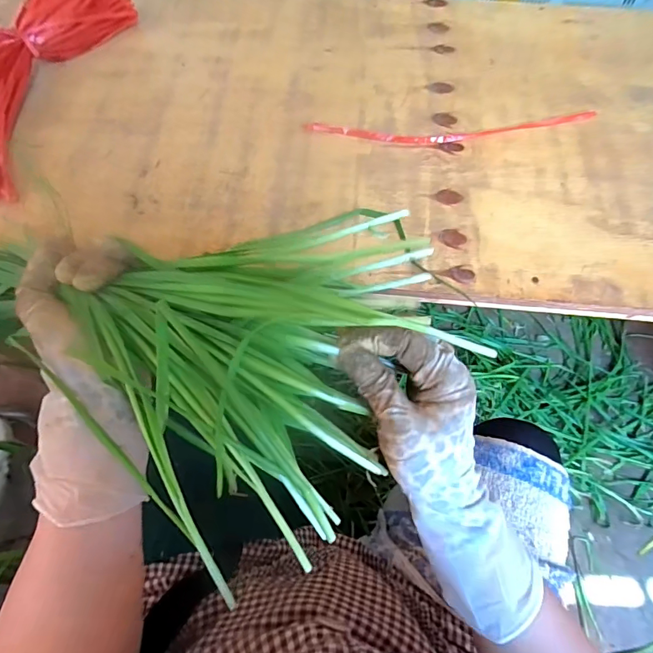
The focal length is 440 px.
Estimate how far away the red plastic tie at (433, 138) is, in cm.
48.1
